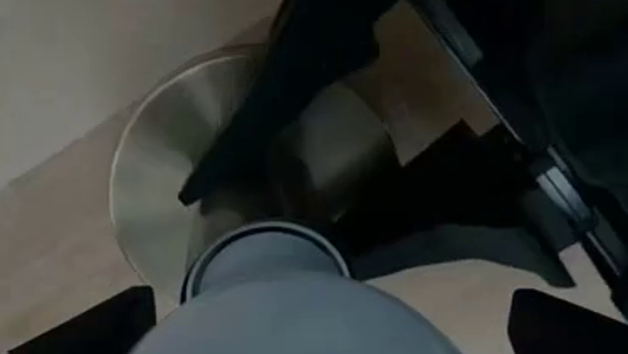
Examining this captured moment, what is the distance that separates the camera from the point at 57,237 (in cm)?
18.9

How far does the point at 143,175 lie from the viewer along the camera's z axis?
187 millimetres

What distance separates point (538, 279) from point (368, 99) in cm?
10.3

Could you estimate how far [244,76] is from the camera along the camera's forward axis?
0.18m

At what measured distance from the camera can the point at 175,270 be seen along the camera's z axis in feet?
0.64

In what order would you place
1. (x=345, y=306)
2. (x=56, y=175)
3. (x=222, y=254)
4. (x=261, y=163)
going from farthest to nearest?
1. (x=56, y=175)
2. (x=261, y=163)
3. (x=222, y=254)
4. (x=345, y=306)

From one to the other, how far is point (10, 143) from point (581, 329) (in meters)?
0.17

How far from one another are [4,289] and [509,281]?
0.643 feet

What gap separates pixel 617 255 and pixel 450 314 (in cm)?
9.1

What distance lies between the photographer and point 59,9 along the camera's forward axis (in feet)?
0.55

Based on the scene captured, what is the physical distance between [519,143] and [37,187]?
15.4 cm

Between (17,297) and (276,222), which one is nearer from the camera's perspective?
(276,222)

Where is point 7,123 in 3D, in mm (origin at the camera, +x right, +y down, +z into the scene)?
(-102, -18, 176)

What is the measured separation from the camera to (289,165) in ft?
0.57

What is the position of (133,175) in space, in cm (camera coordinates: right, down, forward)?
(-6.3, -0.1, 18.6)

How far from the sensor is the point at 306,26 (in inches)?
4.75

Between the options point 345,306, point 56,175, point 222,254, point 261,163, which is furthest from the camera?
point 56,175

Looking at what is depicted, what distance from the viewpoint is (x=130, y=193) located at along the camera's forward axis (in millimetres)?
188

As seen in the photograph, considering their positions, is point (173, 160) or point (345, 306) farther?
point (173, 160)

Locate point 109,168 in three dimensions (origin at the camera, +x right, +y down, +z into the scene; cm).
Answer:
(-7.1, -0.3, 18.5)

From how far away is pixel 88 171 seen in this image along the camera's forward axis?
185 millimetres

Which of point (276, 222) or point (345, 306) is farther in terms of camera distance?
point (276, 222)

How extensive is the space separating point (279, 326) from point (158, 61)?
13.5cm
